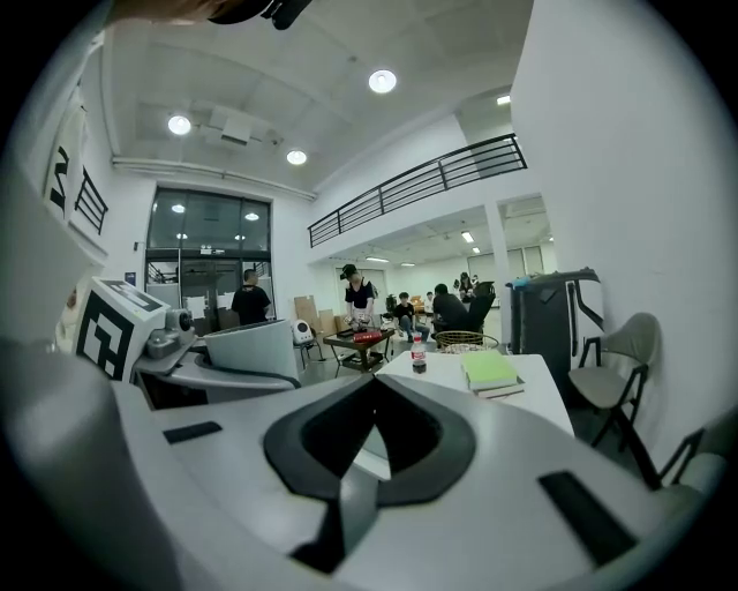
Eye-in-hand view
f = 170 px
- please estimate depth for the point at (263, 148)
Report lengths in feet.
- 11.6 ft
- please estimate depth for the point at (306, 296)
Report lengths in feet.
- 17.8 ft
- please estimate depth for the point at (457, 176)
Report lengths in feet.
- 9.1 ft
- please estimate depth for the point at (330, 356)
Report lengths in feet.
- 10.5 ft
